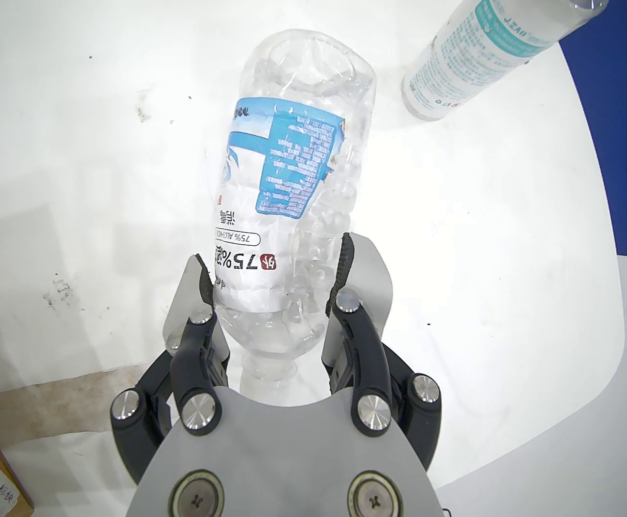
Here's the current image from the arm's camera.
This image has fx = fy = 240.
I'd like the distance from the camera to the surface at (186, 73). 147mm
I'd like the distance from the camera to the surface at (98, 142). 149mm
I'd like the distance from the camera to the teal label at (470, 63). 98mm
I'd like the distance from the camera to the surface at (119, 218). 155mm
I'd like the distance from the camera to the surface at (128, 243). 157mm
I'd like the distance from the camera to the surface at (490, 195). 165mm
